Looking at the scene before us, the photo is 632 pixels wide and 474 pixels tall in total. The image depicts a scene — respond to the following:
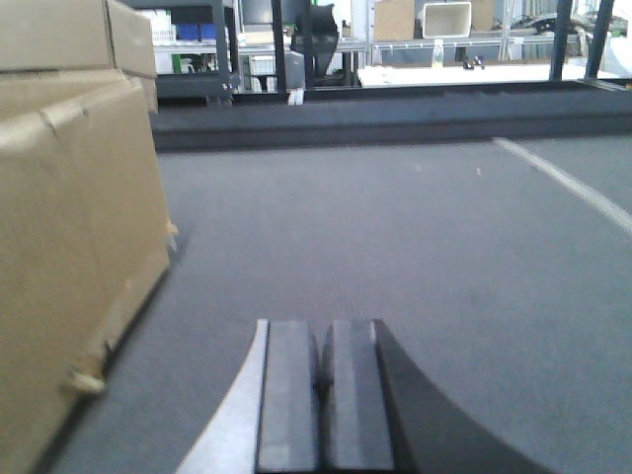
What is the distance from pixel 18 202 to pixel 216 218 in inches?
14.68

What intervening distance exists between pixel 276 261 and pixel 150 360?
0.17m

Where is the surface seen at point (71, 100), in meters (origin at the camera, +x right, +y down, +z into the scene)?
(-0.230, -0.114, 0.467)

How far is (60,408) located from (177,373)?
7.8 centimetres

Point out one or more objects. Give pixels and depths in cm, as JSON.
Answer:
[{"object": "carton", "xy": [69, 248], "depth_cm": 30.8}]

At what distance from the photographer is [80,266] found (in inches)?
12.68

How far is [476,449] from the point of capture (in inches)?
2.62

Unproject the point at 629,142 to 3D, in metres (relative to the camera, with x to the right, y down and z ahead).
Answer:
(0.554, -0.138, 0.867)

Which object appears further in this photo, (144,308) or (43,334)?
(144,308)

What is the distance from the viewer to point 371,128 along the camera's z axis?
3.089 ft

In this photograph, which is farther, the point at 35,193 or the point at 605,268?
the point at 605,268

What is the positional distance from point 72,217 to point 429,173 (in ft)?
1.85

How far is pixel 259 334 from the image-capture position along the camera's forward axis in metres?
0.10

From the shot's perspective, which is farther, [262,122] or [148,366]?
[262,122]

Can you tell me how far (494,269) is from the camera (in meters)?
0.48

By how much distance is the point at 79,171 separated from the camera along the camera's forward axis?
327 millimetres

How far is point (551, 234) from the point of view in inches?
21.40

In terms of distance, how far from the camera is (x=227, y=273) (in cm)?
49.2
